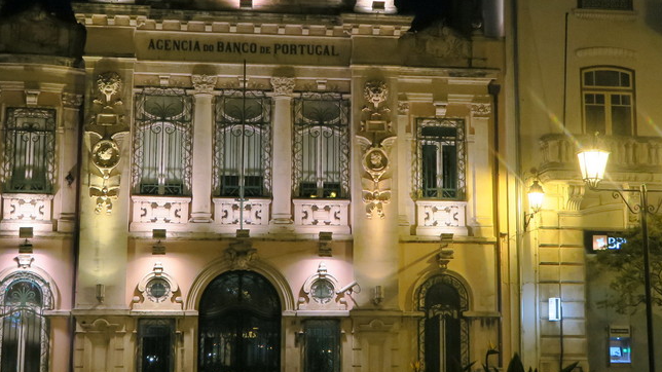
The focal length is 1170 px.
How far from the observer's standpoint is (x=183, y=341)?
29700mm

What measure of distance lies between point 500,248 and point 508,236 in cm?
42

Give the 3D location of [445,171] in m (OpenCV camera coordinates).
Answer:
(3.10, -0.40, 31.44)

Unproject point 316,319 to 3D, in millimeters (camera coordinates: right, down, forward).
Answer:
(-384, 3443, 30314)

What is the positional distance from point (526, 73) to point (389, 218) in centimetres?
542

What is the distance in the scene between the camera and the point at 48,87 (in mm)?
30501

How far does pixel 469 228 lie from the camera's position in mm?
31043

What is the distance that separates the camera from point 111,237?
29675 millimetres

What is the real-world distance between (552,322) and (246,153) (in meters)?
9.04

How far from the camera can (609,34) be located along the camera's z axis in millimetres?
31613

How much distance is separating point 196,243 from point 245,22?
5.90 meters

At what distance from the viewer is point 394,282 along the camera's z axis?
30.2 meters

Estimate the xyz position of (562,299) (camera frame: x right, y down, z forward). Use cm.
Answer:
(595, 291, 2991)

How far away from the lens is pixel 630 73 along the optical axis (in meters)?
31.6

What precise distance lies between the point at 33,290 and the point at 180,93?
249 inches

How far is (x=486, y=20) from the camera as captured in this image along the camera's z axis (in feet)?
112

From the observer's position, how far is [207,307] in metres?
30.2

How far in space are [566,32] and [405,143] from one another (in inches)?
210
